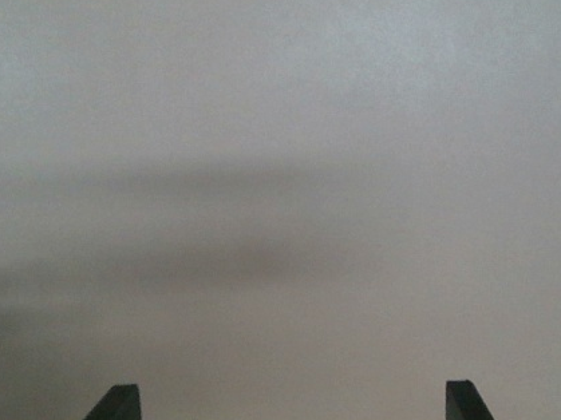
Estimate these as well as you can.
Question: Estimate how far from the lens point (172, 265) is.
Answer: 59.7 centimeters

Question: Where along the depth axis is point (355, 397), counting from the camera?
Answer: 61.6 centimeters

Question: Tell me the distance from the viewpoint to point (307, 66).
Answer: 53.5 centimeters

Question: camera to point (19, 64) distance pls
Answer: 56.0 centimeters

